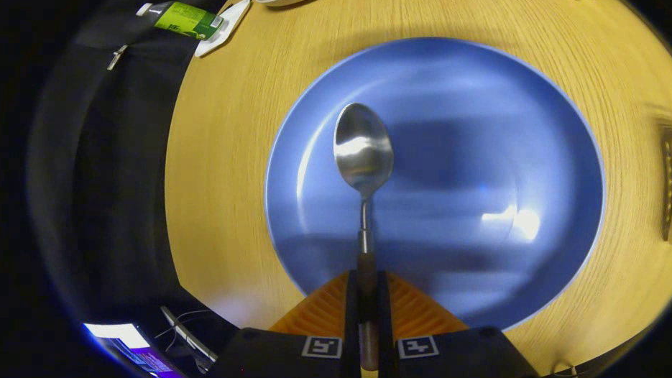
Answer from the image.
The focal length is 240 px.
(1) Check the photo: how much farther is the small white dish at (223, 33) than the blue plate at (480, 125)? Round it.
Solution: Approximately 17 cm.
(2) What's the distance to the point at (571, 164) from the camera position? Round it.
Solution: Approximately 8 cm.
(3) Need depth of the spoon at (364, 150) from the camera. Round it.
Solution: Approximately 14 cm.
(4) What's the depth of the wooden tabletop at (228, 154) in this frame? Round it.
Solution: Approximately 24 cm.
(5) Give the depth of the point at (518, 279) relative to the camera. Round it.
Solution: Approximately 10 cm.
(6) So which is further, the point at (453, 70) or the point at (239, 269)?
Solution: The point at (239, 269).
(7) i need the depth for the point at (211, 45)
Round it.
Solution: Approximately 30 cm.
(8) Depth estimate for the point at (362, 33), please. Round it.
Solution: Approximately 16 cm.
